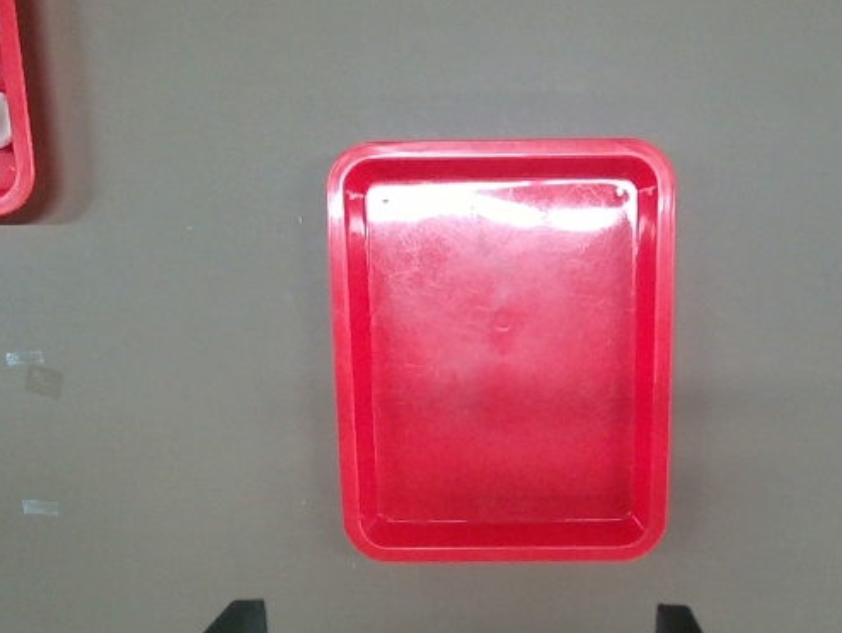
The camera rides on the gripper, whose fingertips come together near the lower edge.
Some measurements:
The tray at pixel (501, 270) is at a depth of 53.4 centimetres.
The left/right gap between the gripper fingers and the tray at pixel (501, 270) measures 0.6 centimetres to the right.
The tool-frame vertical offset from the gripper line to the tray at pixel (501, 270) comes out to 10.4 centimetres up.
